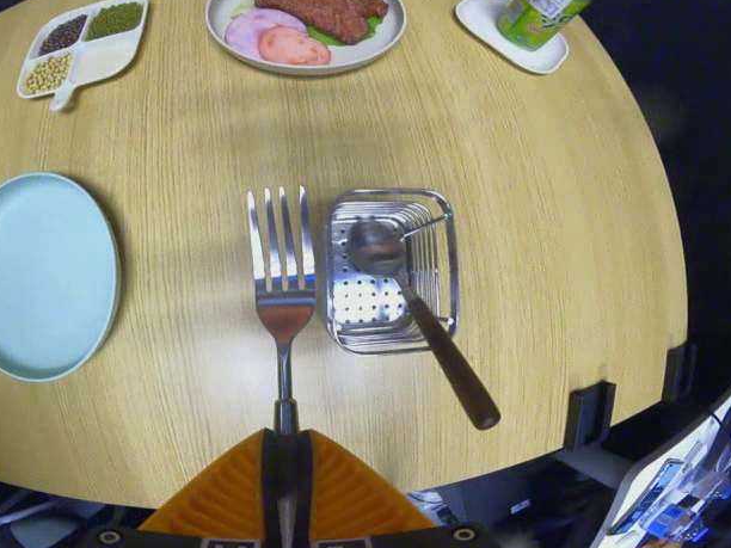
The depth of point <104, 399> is 27.6 centimeters.
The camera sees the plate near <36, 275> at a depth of 26.2 centimeters.
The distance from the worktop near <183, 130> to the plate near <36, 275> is 20.6 centimeters.
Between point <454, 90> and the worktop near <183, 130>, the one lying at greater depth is point <454, 90>.
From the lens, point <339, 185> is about 32.1 centimeters away.
